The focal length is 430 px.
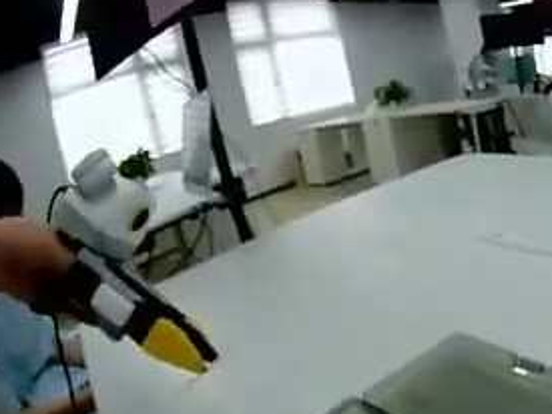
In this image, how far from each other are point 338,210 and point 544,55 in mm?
3590

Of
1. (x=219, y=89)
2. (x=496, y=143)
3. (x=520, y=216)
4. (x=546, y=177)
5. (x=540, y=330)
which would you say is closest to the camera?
(x=540, y=330)

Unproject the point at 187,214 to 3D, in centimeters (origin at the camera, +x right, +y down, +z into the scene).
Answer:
(-19.2, 1.0, 91.2)

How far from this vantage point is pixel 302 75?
5.643 meters

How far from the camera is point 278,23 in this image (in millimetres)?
5492

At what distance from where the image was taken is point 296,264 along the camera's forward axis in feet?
2.306

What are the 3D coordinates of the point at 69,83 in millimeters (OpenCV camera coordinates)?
(-2507, -1540, 4517)

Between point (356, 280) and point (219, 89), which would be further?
point (219, 89)

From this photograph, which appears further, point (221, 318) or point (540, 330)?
point (221, 318)

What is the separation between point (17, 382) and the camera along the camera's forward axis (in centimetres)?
75.2

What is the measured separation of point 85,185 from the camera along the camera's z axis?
1.050 ft

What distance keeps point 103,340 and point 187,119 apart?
66.9cm

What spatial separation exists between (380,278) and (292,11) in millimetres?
5764

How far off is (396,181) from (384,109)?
3.428 meters

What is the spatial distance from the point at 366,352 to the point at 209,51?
5.318 m

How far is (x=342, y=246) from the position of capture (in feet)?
2.376

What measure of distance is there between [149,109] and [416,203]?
181.21 inches

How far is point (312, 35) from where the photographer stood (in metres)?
5.693

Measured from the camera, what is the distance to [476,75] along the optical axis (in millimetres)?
3946

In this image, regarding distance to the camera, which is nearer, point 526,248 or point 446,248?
point 526,248

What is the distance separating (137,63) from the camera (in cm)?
483.3

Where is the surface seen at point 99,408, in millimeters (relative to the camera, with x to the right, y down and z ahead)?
(-228, 227, 445)

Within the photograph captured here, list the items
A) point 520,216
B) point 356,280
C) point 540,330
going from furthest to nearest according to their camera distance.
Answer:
point 520,216 > point 356,280 > point 540,330
